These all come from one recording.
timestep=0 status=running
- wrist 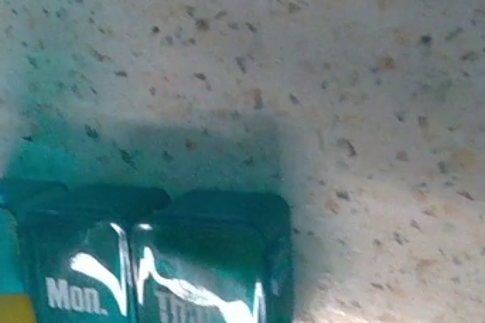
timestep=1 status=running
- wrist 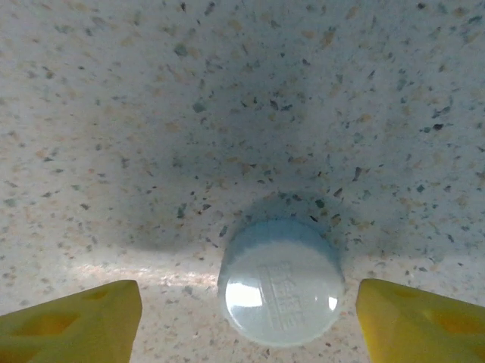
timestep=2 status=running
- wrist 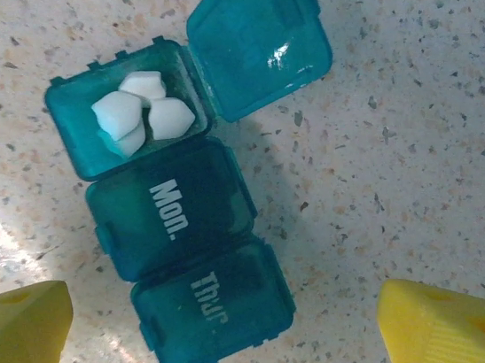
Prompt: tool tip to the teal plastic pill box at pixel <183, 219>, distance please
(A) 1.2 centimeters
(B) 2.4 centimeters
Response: B

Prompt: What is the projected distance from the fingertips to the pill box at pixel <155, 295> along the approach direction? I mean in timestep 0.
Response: 1.7 centimeters

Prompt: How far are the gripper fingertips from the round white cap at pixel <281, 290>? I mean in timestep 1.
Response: 1.0 centimeters

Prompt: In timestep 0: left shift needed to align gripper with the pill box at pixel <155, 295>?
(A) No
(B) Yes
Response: B

